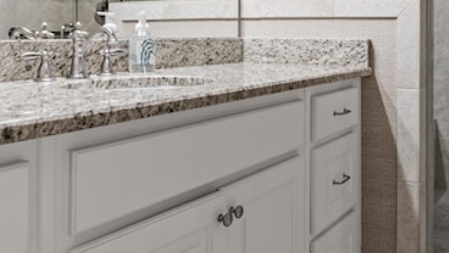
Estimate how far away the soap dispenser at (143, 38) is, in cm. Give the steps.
Edge pixels: (142, 11), (142, 72)
Actual size ≈ 19.1 cm
Size in the image = 72 - 11 = 61 px
Focal length ≈ 570 px
Distance from the camera = focal length * actual size / size in the image = 570 * 19.1 / 61 = 178.5 cm
